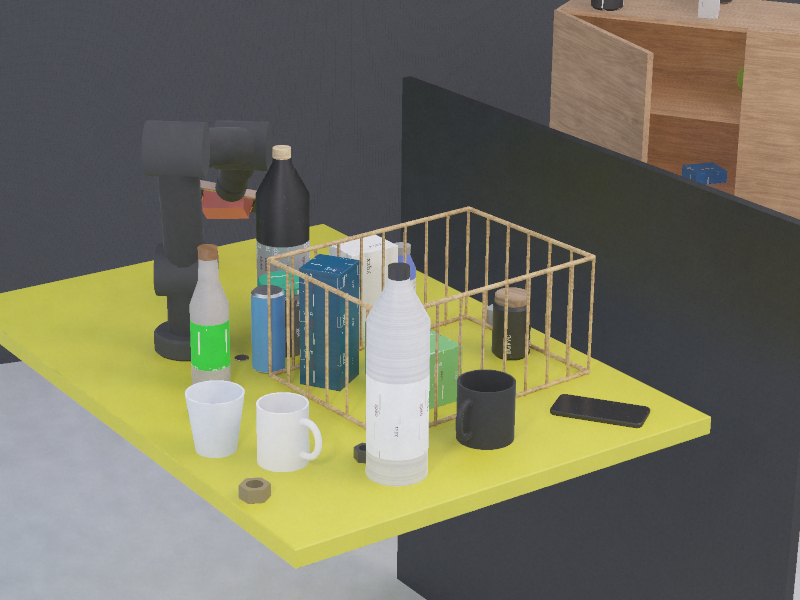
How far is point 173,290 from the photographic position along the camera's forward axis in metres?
3.073

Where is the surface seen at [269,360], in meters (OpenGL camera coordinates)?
(-0.204, -0.095, -3.031)

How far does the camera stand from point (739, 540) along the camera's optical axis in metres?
3.219

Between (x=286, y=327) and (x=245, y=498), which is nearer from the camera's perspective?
(x=245, y=498)

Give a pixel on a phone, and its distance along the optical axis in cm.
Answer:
[600, 411], 291.7 cm

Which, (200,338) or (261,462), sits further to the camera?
(200,338)

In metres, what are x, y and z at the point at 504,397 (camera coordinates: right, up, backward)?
(0.150, -0.140, -2.786)

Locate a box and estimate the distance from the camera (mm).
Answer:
(348, 284), 2962 mm

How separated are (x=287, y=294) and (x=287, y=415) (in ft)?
0.982

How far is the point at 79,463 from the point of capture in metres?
4.661

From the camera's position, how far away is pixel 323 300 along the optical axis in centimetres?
295.3

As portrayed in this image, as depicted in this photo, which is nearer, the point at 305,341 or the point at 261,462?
the point at 261,462

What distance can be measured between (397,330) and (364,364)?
1.612ft

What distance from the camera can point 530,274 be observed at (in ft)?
9.563

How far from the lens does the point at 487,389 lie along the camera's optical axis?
2863 mm

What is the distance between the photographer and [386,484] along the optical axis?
8.852 feet

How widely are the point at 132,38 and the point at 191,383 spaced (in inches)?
87.14

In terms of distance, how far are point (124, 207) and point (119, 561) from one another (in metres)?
1.286

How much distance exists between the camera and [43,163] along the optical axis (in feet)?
16.637
